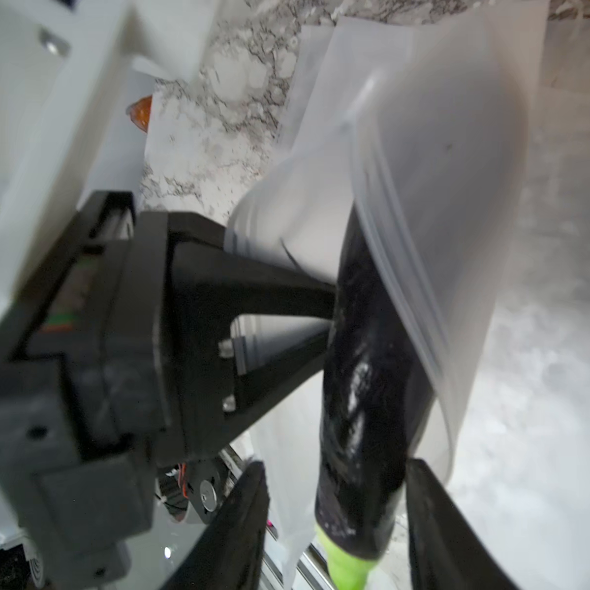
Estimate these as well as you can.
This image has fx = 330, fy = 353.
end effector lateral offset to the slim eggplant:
12 millimetres right
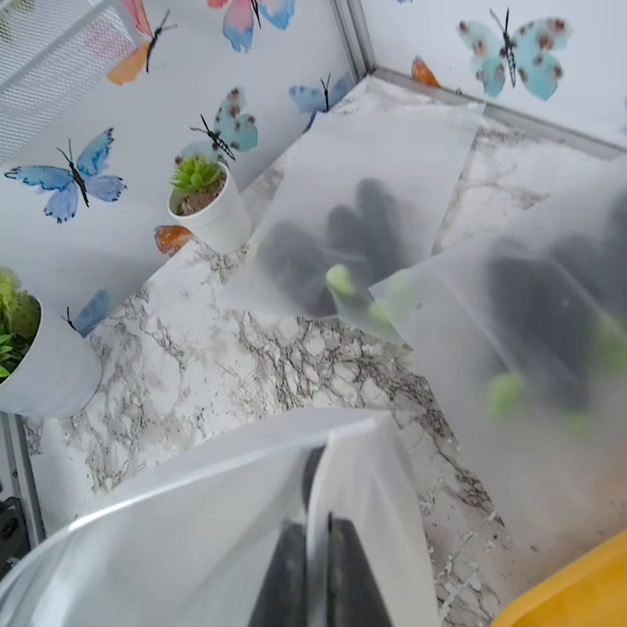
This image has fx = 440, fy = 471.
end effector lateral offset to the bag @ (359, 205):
59 millimetres right
